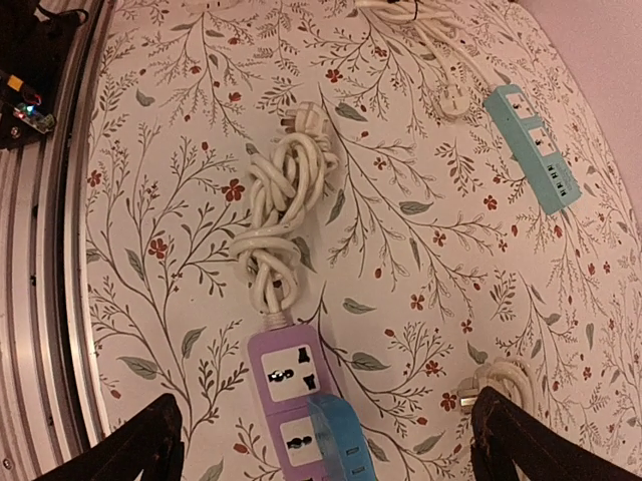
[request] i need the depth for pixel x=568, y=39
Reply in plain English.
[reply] 42.7cm or so.
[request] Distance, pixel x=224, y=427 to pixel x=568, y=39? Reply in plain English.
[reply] My estimate is 74.1cm.
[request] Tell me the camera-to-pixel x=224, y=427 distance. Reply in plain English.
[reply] Its depth is about 22.1cm.
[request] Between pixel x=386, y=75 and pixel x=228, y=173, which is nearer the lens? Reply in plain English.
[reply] It looks like pixel x=228, y=173 is nearer.
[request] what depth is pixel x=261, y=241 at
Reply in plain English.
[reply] 23.1cm from the camera.
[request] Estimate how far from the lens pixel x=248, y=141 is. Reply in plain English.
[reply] The depth is 28.8cm.
